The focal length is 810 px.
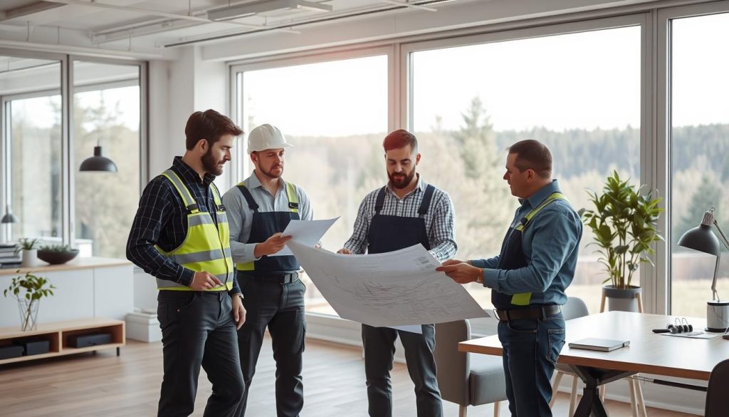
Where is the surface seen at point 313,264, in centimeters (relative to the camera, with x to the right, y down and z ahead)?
(-22, 24, 344)

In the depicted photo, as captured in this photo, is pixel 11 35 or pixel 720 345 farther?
pixel 11 35

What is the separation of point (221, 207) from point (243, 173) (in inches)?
225

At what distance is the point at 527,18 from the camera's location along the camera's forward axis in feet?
20.9

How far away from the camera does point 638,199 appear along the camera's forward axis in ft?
17.9

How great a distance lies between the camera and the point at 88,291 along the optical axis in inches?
305

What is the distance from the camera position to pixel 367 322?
3.41 meters

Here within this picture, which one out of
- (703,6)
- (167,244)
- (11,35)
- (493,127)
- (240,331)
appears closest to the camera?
(167,244)

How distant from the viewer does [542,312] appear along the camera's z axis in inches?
120

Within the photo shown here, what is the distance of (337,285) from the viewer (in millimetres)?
3346

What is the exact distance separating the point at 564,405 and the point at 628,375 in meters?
2.36

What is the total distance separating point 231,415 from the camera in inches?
138

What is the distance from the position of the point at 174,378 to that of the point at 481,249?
4.18 m

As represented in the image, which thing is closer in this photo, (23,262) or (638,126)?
(638,126)

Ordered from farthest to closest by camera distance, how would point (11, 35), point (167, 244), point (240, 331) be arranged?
1. point (11, 35)
2. point (240, 331)
3. point (167, 244)

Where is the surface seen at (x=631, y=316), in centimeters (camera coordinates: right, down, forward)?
(144, 58, 436)

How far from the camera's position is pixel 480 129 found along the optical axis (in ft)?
22.8

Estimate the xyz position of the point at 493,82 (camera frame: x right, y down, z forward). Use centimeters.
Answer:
(109, -106, 682)

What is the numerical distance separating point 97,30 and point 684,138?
590cm

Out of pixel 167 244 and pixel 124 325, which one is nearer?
pixel 167 244

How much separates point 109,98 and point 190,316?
6.29m

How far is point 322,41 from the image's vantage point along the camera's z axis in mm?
7797

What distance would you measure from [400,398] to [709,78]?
3.12 m
